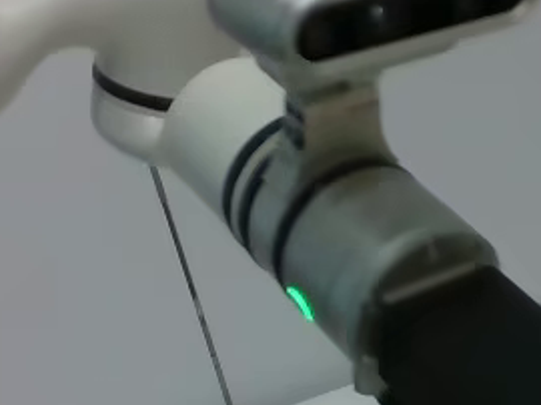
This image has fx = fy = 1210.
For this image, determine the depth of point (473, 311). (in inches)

13.8 inches.

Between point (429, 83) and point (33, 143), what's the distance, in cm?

28.7 centimeters.

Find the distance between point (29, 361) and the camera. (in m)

0.870 meters.

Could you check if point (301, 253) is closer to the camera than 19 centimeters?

No.

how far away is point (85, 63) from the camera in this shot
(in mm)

859 millimeters.

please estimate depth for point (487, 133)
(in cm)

91.3 centimeters.

